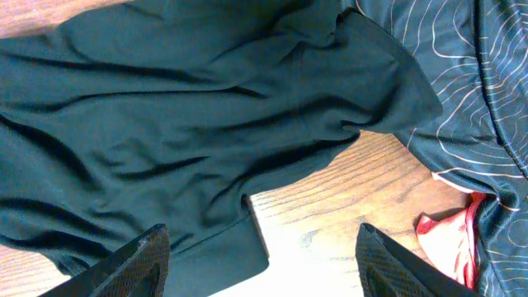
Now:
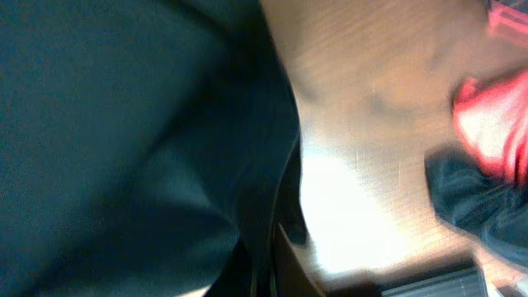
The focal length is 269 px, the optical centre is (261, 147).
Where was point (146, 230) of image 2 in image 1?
out of view
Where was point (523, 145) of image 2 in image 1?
[466, 265]
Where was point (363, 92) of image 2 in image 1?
[355, 213]
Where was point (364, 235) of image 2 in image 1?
out of view
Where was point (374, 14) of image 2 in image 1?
[363, 163]
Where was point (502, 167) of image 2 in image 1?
[456, 282]
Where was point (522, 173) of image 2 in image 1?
[470, 288]
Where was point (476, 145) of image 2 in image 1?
[435, 262]
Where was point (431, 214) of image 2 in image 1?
out of view
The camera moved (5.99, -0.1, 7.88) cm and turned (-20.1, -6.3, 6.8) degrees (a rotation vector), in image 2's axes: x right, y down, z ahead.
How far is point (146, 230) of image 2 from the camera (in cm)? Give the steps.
In image 1: out of view, so can't triangulate
Estimated depth ≈ 26.3 cm
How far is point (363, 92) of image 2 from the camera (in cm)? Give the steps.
In image 1: (355, 213)
Lens distortion: small
With the camera's turn undone = (355, 213) rotated by (20.1, 6.3, -6.8) degrees = (390, 104)
Parallax in x = 390 - 363 = 27 px
Pixels from centre = 390 - 261 = 129 px
Depth = (focal length · move right - pixels from centre · move ahead) / parallax = (269 · 5.99 - 129 · 7.88) / 27 = (1611.31 - 1016.52) / 27 = 594.79 / 27 = 22.0 cm
